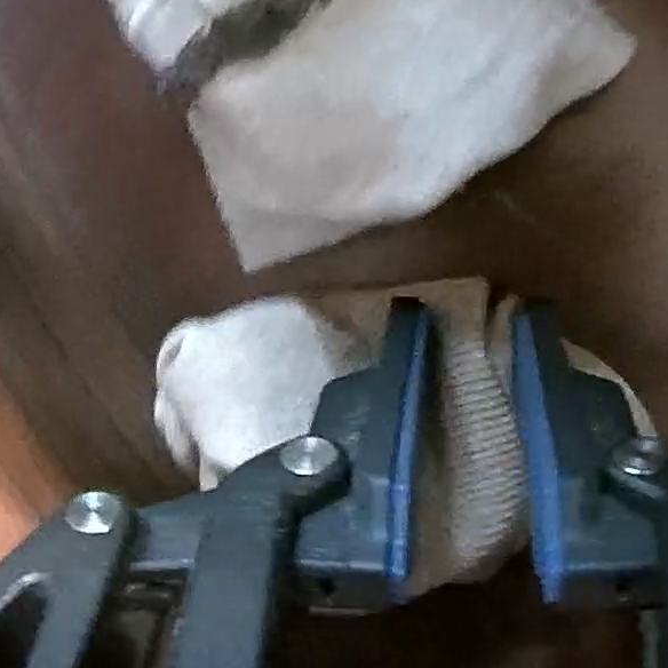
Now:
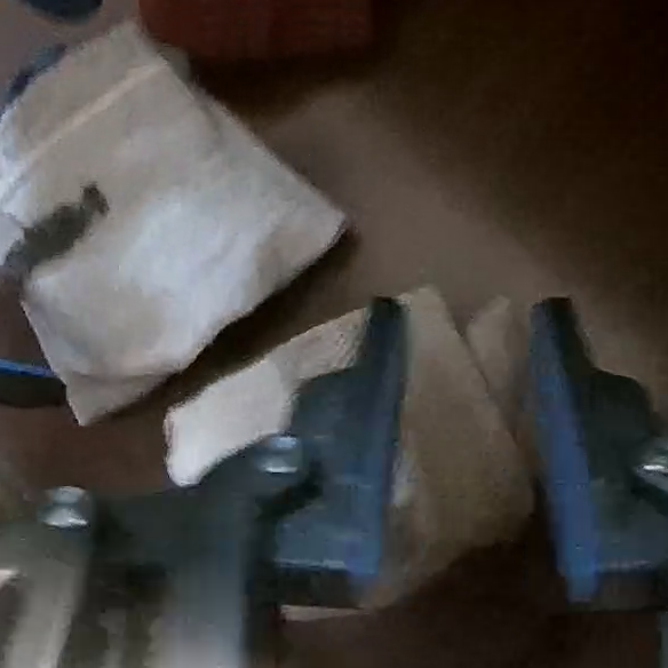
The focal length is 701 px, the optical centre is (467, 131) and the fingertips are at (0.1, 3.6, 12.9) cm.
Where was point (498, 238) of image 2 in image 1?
out of view
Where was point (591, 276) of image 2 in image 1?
out of view
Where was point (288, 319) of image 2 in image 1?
[529, 174]
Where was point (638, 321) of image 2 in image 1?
out of view
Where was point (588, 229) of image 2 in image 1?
out of view
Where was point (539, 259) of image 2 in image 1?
out of view
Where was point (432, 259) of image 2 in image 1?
out of view
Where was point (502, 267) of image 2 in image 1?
out of view
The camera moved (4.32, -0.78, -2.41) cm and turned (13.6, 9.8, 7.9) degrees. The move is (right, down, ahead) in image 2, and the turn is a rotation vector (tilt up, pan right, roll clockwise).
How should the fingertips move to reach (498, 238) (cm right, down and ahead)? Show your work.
Same point in image 1: out of view, so can't triangulate
Estimated depth: about 17.4 cm
Right of the camera = (x - centre x) * depth / focal length = (498 - 467) * 17.4 / 701 = 0.8 cm
Down from the camera = (y - centre y) * depth / focal length = (238 - 131) * 17.4 / 701 = 2.7 cm
Offset = (right, down, depth) - fingertips = (0.8, 2.7, 17.4) - (0.1, 3.6, 12.9) = (0.7, -0.9, 4.5) cm
If I closed now, would that point be between the fingertips? no
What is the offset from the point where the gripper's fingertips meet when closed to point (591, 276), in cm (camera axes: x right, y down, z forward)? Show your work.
Same point in image 1: out of view, so can't triangulate
Estimated depth: about 17.4 cm
Right of the camera: about 3.2 cm
Down from the camera: about 3.7 cm
Offset = (right, down, depth) - fingertips = (3.2, 3.7, 17.4) - (0.1, 3.6, 12.9) = (3.1, 0.1, 4.5) cm
If I closed now, would that point be between the fingertips? no
